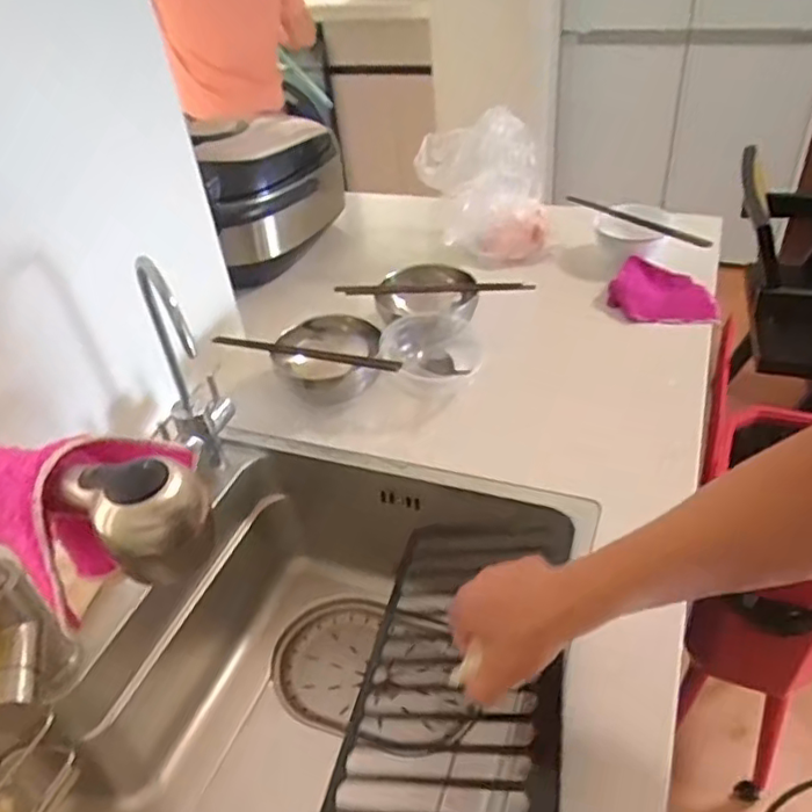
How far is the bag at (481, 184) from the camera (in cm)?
101.3
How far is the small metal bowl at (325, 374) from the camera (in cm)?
84.4
